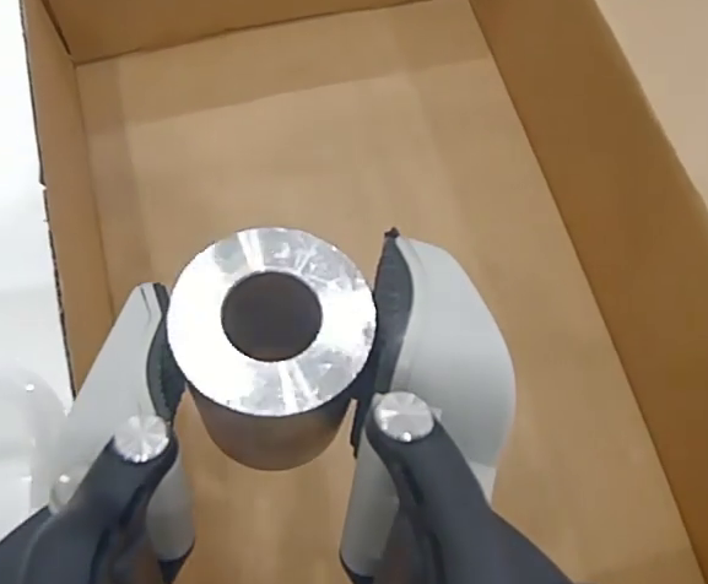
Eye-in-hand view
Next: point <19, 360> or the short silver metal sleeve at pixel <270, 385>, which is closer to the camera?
the short silver metal sleeve at pixel <270, 385>
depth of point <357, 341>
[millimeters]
around 108 millimeters
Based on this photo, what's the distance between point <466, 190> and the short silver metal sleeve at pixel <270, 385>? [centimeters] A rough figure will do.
around 19 centimeters
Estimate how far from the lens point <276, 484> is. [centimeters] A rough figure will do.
around 22 centimeters
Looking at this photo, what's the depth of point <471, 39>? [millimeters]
around 291 millimeters
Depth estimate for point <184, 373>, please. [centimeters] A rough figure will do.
around 10 centimeters
